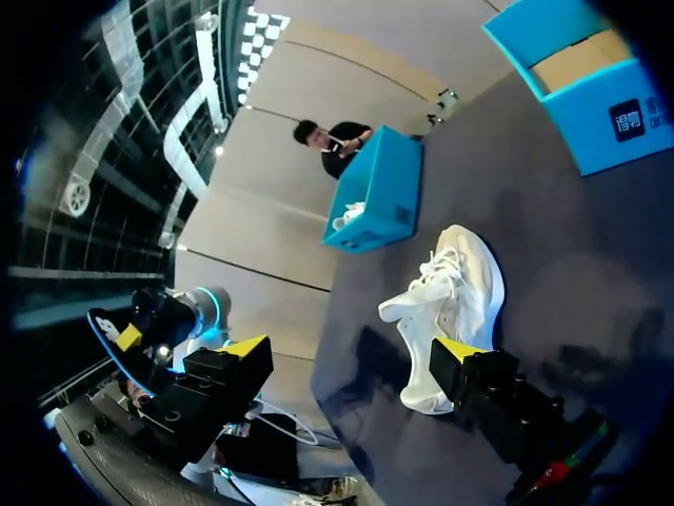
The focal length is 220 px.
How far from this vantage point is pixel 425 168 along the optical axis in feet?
1.800

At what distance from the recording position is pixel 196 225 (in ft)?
4.856

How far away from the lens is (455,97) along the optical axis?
1.678 meters

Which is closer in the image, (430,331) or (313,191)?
(430,331)

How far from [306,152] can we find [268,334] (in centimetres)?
168.7

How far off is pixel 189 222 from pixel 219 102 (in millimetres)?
5886

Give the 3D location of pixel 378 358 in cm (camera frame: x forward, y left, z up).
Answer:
(51.0, -6.6, -24.7)

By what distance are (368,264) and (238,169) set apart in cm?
168.5

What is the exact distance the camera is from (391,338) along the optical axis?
0.492m

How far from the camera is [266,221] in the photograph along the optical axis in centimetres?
178.3

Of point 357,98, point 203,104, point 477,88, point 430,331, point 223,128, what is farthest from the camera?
point 223,128

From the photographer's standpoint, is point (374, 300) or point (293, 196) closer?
point (374, 300)

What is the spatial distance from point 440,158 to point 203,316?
66.2 cm

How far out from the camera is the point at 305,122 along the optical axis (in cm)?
140.0

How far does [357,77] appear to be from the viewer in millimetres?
1682

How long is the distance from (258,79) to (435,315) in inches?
94.97

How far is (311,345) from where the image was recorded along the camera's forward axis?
192.8 cm

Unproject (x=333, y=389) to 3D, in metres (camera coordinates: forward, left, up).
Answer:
(0.692, 0.066, -0.463)

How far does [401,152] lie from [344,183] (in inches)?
14.25

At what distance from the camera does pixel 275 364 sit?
185.6 centimetres

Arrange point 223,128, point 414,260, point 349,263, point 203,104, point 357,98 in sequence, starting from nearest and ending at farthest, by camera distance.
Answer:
point 414,260, point 349,263, point 357,98, point 203,104, point 223,128

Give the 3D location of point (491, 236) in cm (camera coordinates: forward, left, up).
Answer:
(30.8, -22.6, 3.7)

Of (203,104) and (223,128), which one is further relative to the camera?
(223,128)
